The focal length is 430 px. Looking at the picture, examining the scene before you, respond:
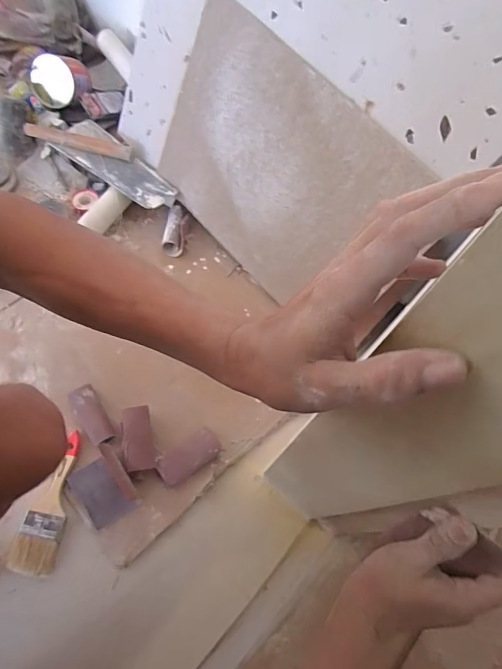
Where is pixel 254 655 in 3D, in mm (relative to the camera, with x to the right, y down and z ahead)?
(5, 464, 626)

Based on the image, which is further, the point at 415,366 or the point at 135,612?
the point at 135,612

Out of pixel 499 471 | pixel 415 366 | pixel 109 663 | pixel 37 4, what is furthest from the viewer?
pixel 37 4

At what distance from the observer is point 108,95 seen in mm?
976

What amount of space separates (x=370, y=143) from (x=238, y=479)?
548 millimetres

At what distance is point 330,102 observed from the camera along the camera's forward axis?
0.592m

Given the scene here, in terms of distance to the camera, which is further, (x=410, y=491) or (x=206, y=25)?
(x=206, y=25)

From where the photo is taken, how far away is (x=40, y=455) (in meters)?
0.367

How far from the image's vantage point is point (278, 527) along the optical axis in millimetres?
684

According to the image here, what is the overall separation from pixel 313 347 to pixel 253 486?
1.831 feet

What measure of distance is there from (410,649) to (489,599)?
430 mm

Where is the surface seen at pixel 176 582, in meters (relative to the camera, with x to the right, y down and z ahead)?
(-0.113, 0.377, 0.658)

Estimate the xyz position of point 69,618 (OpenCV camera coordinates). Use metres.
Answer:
(-0.262, 0.408, 0.624)

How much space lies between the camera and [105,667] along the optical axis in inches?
23.89

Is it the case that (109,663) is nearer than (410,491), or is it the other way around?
(410,491)

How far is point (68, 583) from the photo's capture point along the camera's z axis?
0.638 metres

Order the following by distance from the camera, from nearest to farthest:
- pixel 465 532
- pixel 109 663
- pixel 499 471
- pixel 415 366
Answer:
pixel 415 366 → pixel 499 471 → pixel 465 532 → pixel 109 663

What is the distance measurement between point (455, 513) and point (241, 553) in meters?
0.442

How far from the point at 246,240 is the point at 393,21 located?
1.316 feet

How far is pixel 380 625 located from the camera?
0.325m

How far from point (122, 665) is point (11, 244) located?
0.621 m

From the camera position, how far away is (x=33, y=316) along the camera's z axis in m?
0.802

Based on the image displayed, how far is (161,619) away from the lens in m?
0.640
